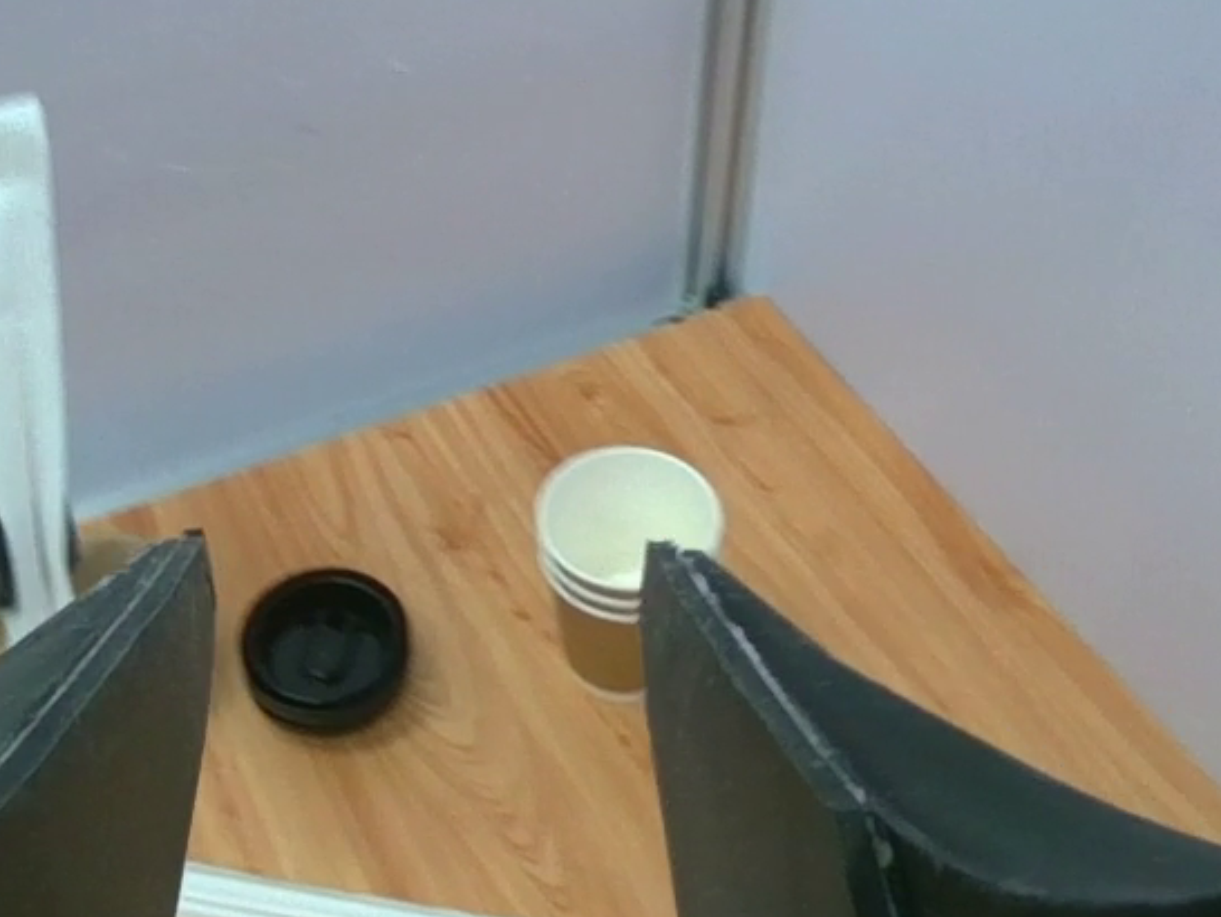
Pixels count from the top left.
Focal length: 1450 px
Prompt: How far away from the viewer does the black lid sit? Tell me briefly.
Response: 782 mm or so.

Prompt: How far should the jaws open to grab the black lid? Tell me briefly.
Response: Something like 88 mm.

